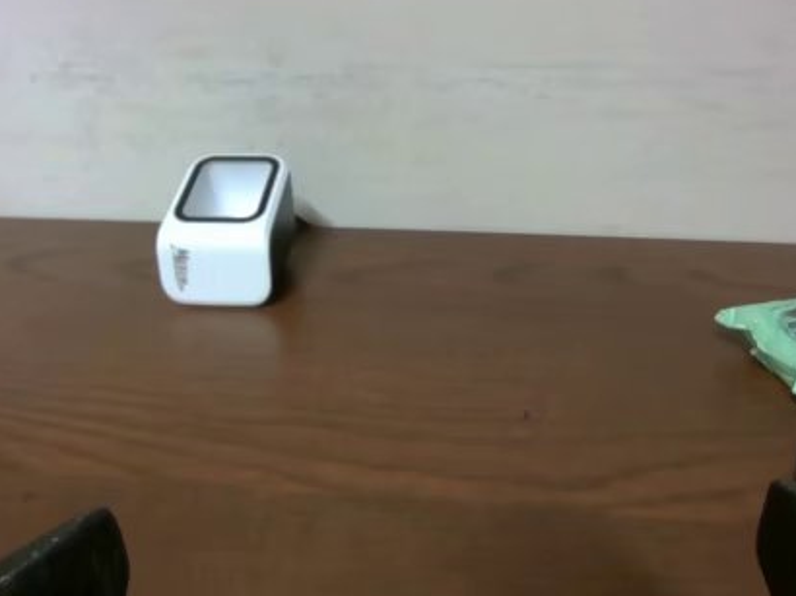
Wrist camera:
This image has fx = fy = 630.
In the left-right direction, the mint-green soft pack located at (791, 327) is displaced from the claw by 24cm right.
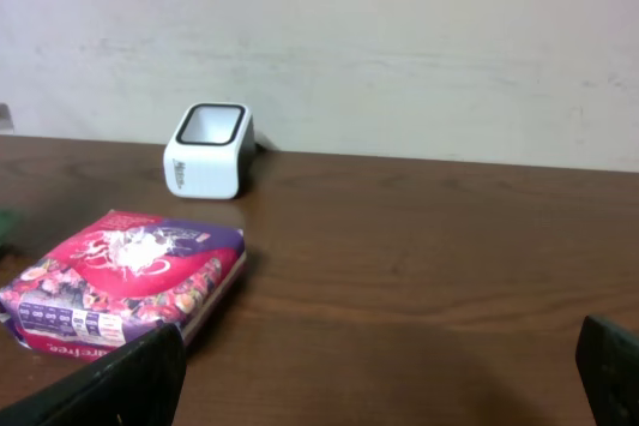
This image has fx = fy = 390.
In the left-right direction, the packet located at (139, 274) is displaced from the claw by 17cm left.
